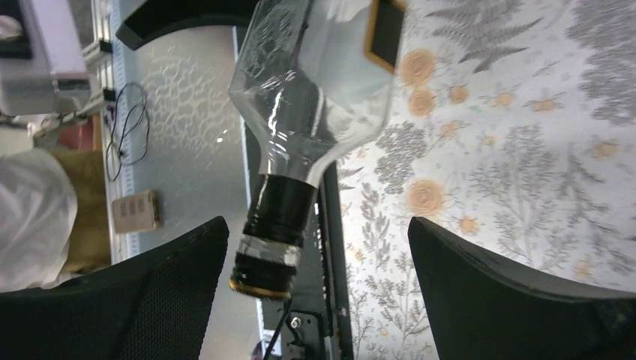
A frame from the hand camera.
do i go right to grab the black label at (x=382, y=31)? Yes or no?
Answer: yes
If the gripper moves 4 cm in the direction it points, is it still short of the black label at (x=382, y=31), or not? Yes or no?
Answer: yes
